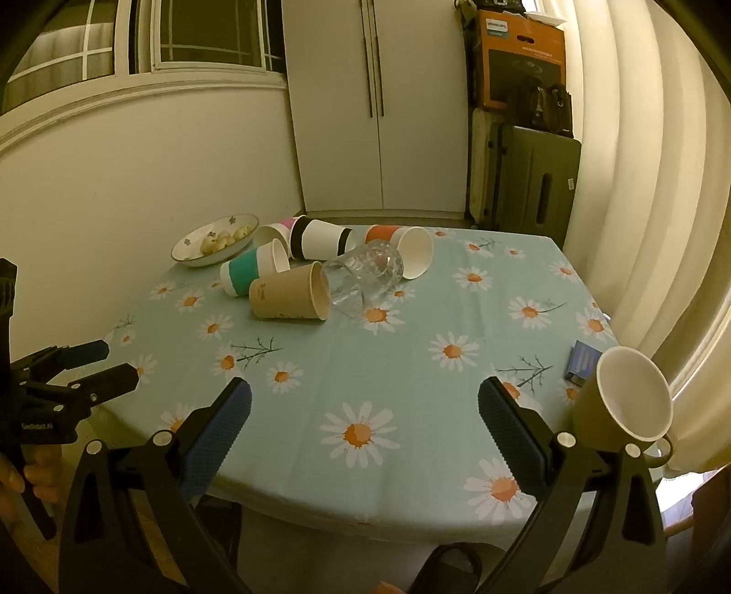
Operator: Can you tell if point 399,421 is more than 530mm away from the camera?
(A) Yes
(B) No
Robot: (B)
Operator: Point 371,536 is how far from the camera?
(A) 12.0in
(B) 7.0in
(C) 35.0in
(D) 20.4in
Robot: (B)
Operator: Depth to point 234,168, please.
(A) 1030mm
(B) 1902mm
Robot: (A)
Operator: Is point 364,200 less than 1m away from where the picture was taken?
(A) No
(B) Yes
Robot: (A)
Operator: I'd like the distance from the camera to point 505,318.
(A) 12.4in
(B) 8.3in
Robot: (A)
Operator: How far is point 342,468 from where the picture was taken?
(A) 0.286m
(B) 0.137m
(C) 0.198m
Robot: (C)
